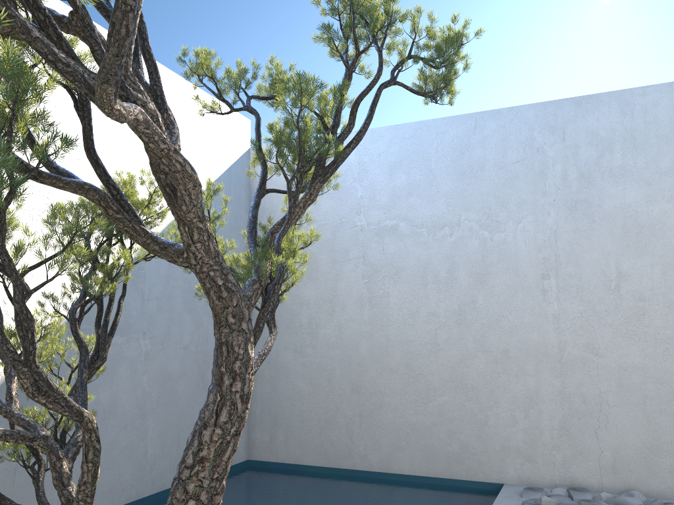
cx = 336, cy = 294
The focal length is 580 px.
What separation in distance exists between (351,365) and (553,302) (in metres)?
1.62

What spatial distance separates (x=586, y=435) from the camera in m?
3.97

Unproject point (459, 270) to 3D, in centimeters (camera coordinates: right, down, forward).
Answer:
(92, -18, 439)

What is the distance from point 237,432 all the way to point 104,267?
1145 millimetres

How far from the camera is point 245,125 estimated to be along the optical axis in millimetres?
5147

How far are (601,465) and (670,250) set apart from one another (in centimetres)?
150

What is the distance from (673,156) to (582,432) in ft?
6.41

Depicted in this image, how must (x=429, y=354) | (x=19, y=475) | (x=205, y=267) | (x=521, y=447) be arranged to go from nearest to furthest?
1. (x=205, y=267)
2. (x=19, y=475)
3. (x=521, y=447)
4. (x=429, y=354)

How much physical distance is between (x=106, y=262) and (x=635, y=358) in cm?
333

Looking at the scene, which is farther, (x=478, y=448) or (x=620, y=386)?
(x=478, y=448)

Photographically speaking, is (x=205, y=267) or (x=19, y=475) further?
(x=19, y=475)

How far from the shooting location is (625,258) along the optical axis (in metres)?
3.94

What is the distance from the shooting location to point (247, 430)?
5.02 m

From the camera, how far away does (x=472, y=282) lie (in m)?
4.35

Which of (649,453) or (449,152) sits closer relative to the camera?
(649,453)

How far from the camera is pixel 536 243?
4.18 m

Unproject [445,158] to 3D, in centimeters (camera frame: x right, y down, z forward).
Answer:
(84, -105, 449)

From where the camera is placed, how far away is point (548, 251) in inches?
163

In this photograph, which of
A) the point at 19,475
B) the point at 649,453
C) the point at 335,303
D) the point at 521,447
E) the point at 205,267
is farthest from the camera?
the point at 335,303

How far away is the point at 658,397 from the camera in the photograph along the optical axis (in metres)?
3.81

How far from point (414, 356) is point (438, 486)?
0.97m

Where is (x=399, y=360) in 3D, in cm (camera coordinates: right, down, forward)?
(48, 51, 454)

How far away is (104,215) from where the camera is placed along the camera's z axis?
5.98 feet
